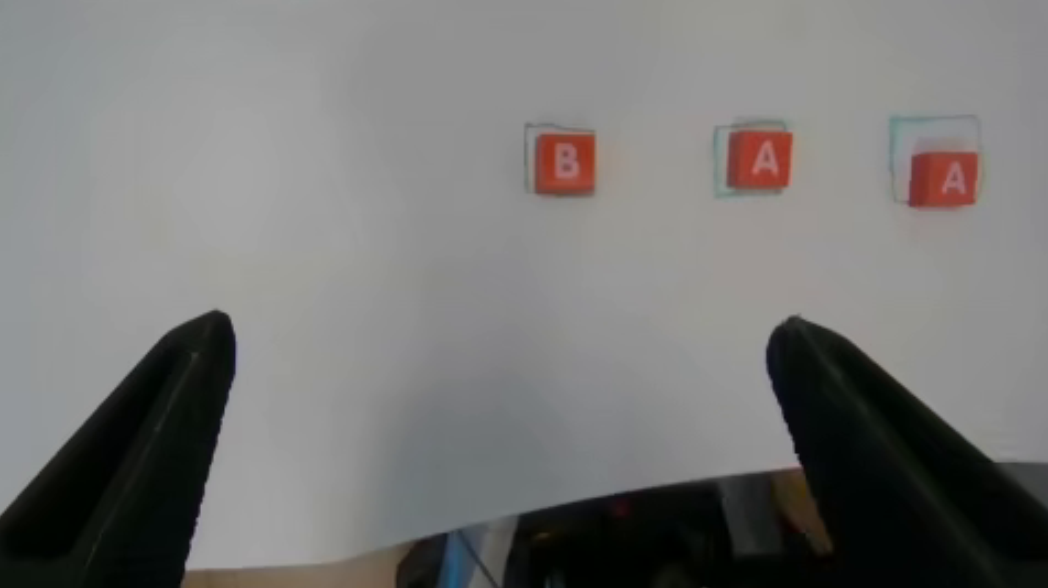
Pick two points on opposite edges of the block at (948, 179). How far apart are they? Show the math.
Physical size ~ 3.5 cm
Opposite edges: (910, 179), (976, 179)
Apparent size = 976 - 910 = 66 px
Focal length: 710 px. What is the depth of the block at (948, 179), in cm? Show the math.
Distance = focal length * physical size / apparent size = 710 * 3.5 / 66 = 37.7 cm
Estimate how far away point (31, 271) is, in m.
0.375
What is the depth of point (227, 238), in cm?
38.2
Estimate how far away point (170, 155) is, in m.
0.374
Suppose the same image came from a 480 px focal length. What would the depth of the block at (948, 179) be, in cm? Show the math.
Distance = focal length * physical size / apparent size = 480 * 3.5 / 66 = 25.5 cm
